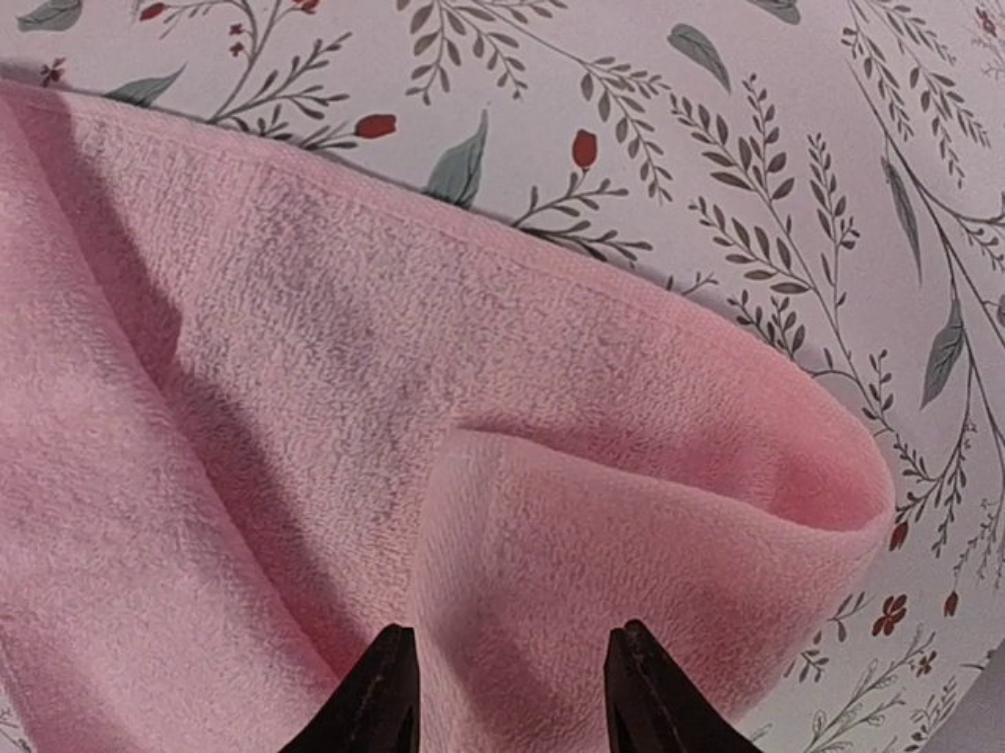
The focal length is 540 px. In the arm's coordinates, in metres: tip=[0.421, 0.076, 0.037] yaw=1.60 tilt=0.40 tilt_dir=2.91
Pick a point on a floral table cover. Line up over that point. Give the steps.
Floral table cover: pixel (787, 160)
Where the gripper would land: (507, 622)
Error right in the picture ≈ 0.083 m
Error up in the picture ≈ 0.108 m
Picture right, in the arm's axes = (cos(yaw), sin(yaw)) = (cos(1.60), sin(1.60)) = (-0.029, 1.000)
Picture up, in the arm's axes = (-sin(yaw), cos(yaw)) = (-1.000, -0.029)
Move = error right × picture right + error up × picture up = 0.083 × (-0.029, 1.000) + 0.108 × (-1.000, -0.029) = (-0.110, 0.080) m
New position = tip + move = (0.421, 0.076) + (-0.110, 0.080) = (0.311, 0.156) m
Length of the move = √((-0.110)² + 0.080²) = 0.136 m
Lined up already (within 0.02 m)? 0.136 ≥ 0.02, so no
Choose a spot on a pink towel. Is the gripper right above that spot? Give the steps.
Pink towel: pixel (316, 407)
Where the gripper would land: (507, 622)
Error right in the picture ≈ -0.039 m
Error up in the picture ≈ 0.045 m
Picture right, in the arm's axes = (cos(yaw), sin(yaw)) = (cos(1.60), sin(1.60)) = (-0.029, 1.000)
Picture up, in the arm's axes = (-sin(yaw), cos(yaw)) = (-1.000, -0.029)
Move = error right × picture right + error up × picture up = -0.039 × (-0.029, 1.000) + 0.045 × (-1.000, -0.029) = (-0.044, -0.040) m
New position = tip + move = (0.421, 0.076) + (-0.044, -0.040) = (0.377, 0.036) m
Length of the move = √((-0.044)² + (-0.040)²) = 0.059 m
Lined up (within 0.02 m)? 0.059 ≥ 0.02, so no
